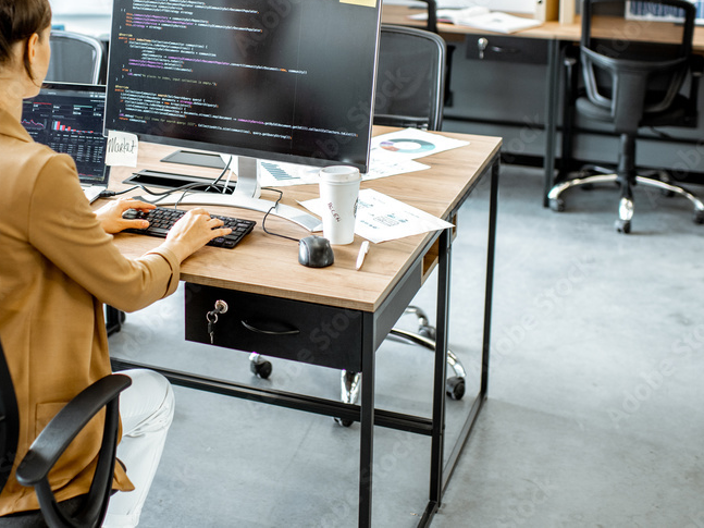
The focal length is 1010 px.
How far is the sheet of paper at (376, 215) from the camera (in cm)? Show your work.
Edge pixels: (300, 203), (453, 226)
Physical size ≈ 32.6 cm
Apparent size = √((453 - 300)² + (226 - 203)²) = 155 px
Distance from the camera = focal length × physical size / apparent size = 1010 × 32.6 / 155 = 212.4 cm
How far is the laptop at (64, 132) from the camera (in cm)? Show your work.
Edge pixels: (92, 84), (92, 200)
Physical size ≈ 27.0 cm
Apparent size = 200 - 84 = 116 px
Distance from the camera = focal length × physical size / apparent size = 1010 × 27.0 / 116 = 235.1 cm
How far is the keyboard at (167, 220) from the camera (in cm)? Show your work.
Edge pixels: (124, 214), (248, 234)
Physical size ≈ 26.0 cm
Apparent size = √((248 - 124)² + (234 - 214)²) = 126 px
Distance from the camera = focal length × physical size / apparent size = 1010 × 26.0 / 126 = 208.4 cm
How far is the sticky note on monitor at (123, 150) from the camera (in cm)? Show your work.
Edge pixels: (121, 131), (121, 165)
Physical size ≈ 7.8 cm
Apparent size = 165 - 131 = 34 px
Distance from the camera = focal length × physical size / apparent size = 1010 × 7.8 / 34 = 231.7 cm
